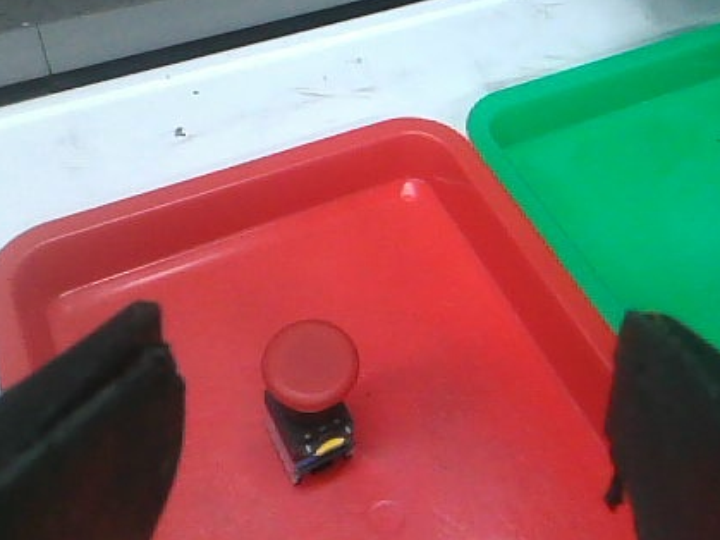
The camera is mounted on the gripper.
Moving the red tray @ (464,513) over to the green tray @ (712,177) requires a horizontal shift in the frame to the right.
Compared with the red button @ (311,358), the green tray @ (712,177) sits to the right in the photo.
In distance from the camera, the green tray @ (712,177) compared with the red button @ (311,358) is farther.
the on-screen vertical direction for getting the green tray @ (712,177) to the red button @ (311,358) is down
